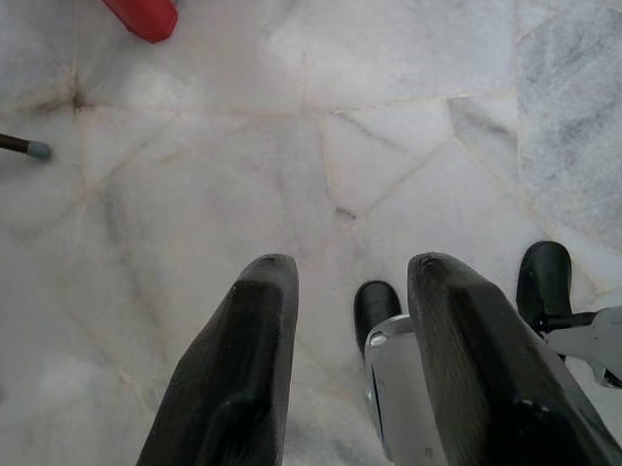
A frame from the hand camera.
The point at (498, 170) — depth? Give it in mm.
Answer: 628
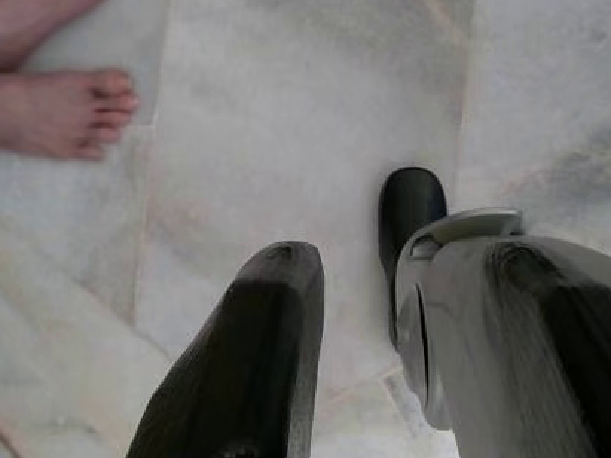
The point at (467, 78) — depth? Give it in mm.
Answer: 624
